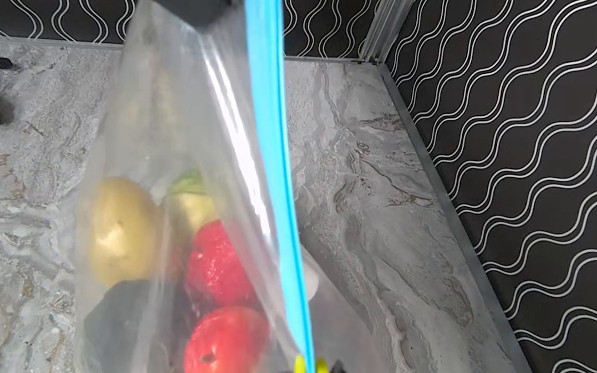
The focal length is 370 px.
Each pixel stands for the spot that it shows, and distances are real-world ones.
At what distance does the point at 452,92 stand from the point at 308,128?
0.720 ft

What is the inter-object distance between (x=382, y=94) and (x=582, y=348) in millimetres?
404

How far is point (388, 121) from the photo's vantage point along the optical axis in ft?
1.871

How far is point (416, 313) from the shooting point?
16.17 inches

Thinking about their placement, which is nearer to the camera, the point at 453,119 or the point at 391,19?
the point at 453,119

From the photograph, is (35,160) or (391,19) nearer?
(35,160)

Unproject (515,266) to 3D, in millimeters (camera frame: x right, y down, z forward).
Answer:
(267, 92, 449)

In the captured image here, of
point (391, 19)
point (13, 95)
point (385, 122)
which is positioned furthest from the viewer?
point (391, 19)

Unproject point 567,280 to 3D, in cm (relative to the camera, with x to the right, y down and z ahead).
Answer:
(29.0, 9.4, 39.1)

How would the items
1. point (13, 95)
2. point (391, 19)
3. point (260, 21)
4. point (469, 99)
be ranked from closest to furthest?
point (260, 21), point (13, 95), point (469, 99), point (391, 19)

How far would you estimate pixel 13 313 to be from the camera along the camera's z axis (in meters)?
0.326

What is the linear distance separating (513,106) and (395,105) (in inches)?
8.23

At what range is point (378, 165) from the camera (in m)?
0.515

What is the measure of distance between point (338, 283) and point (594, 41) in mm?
348

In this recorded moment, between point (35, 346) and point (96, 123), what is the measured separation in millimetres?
232

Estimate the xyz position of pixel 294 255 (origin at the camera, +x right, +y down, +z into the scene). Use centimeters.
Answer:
(-0.1, 1.5, 8.5)

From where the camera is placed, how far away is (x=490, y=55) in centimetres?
47.2

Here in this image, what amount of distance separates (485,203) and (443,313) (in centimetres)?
15.8

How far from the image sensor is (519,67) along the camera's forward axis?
435 millimetres

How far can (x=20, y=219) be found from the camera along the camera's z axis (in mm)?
367

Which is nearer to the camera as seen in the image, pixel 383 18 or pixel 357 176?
pixel 357 176

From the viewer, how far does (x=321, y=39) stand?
66.2cm

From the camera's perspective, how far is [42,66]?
46.9 centimetres
